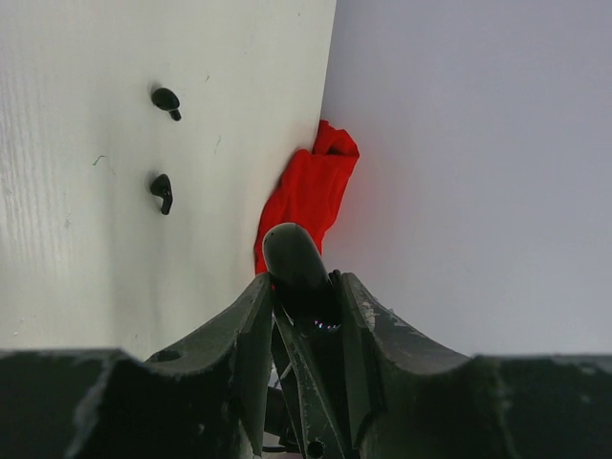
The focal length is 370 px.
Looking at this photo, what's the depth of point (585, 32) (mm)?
about 577 mm

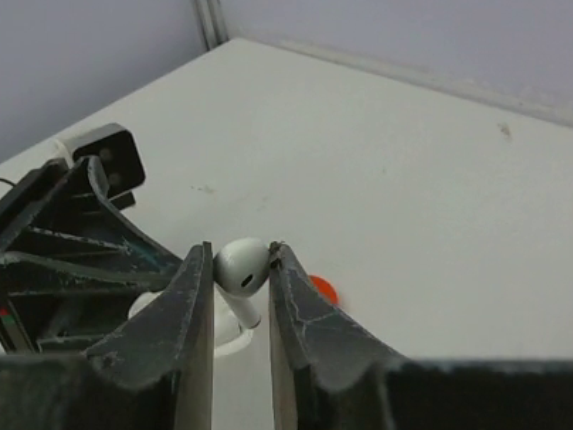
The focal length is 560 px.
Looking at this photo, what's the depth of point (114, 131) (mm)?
about 340 mm

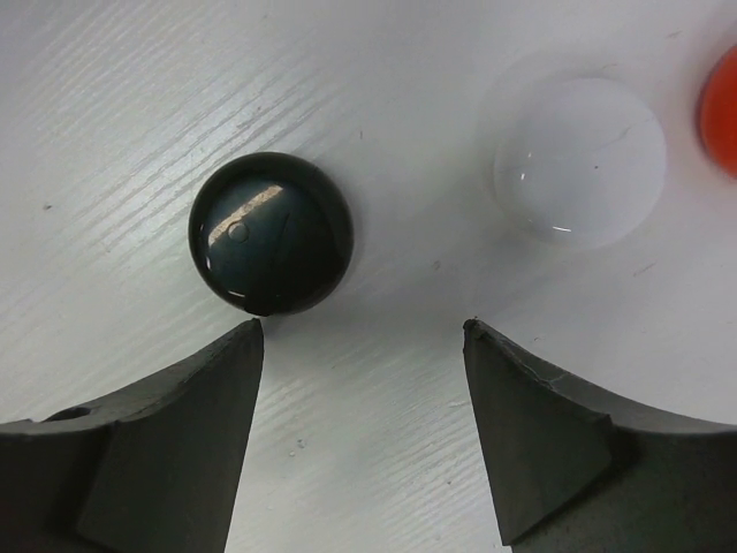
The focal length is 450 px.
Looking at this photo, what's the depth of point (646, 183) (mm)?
about 129 mm

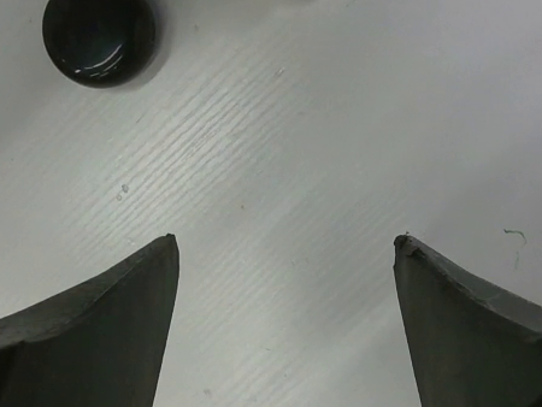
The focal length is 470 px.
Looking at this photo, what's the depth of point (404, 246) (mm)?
about 137 mm

